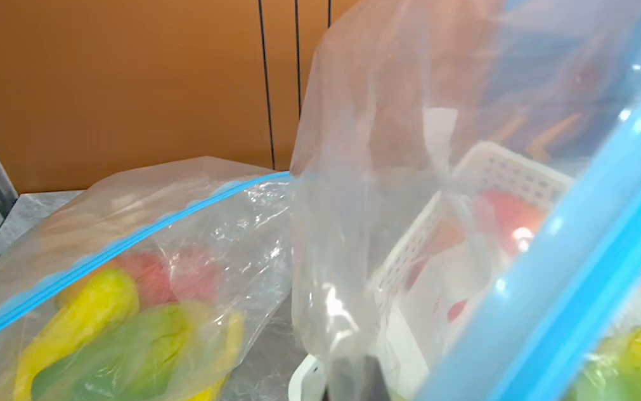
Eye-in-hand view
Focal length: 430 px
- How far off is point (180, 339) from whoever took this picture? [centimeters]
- about 31.2 centimeters
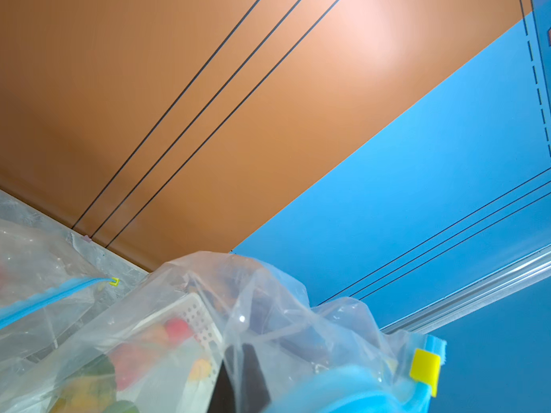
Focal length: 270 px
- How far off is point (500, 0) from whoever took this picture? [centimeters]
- about 41.1 centimeters
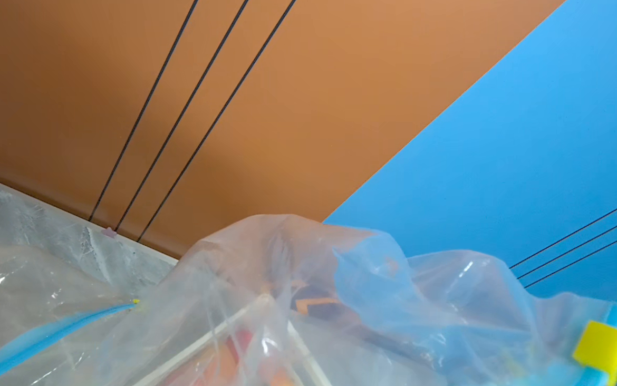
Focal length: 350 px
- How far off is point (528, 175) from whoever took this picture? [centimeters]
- about 50.6 centimeters
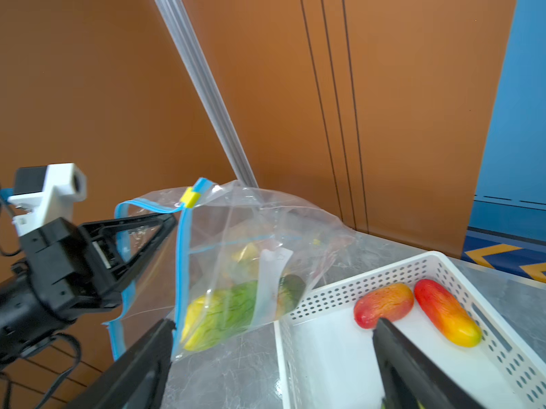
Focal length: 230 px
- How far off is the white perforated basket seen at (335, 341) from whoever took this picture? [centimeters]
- about 46.1 centimeters
